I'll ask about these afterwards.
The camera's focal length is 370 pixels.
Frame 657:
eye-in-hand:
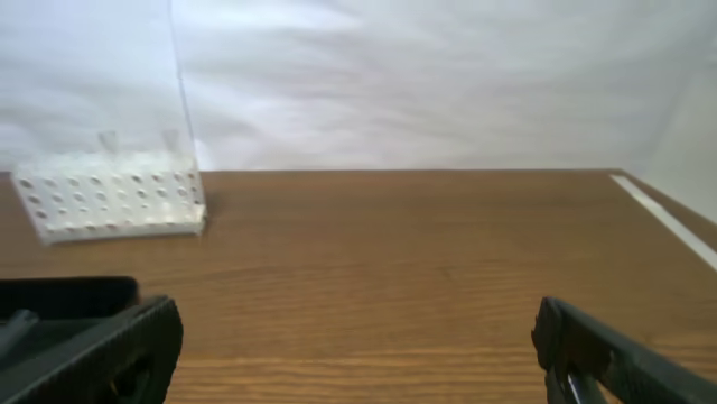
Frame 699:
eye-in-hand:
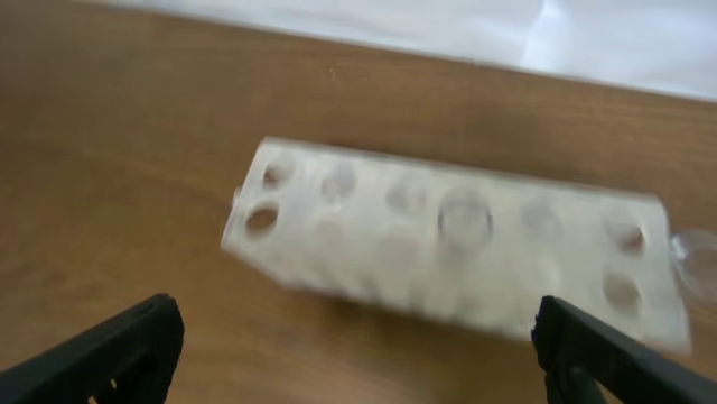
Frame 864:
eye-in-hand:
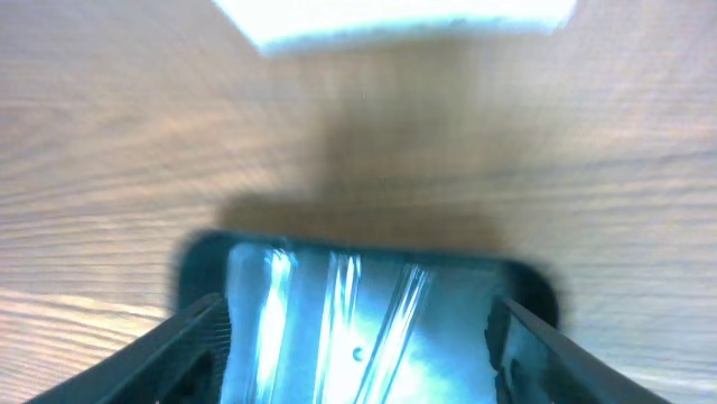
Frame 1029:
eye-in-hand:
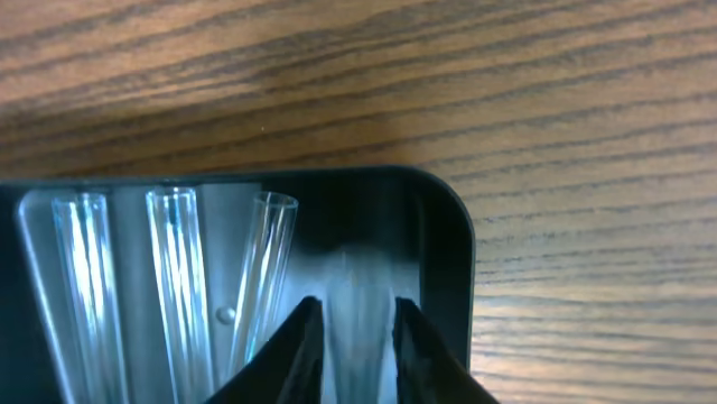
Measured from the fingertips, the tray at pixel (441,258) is 5.4cm away.
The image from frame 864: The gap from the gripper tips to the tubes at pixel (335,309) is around 10.8cm.
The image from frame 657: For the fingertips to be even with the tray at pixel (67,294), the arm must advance 13.7cm.
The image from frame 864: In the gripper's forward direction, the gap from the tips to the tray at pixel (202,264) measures 8.0cm.
